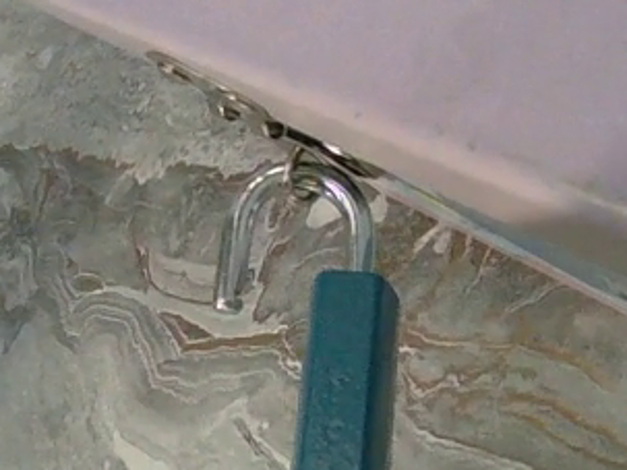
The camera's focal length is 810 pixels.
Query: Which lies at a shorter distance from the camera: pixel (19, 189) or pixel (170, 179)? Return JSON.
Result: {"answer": "pixel (170, 179)"}
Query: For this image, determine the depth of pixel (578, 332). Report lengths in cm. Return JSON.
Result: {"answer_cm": 12.6}
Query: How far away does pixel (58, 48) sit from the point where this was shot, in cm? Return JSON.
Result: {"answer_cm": 30.0}
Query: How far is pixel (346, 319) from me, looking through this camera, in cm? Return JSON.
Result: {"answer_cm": 8.9}
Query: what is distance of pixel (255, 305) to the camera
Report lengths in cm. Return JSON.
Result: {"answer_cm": 17.8}
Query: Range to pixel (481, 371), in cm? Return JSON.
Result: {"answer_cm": 13.5}
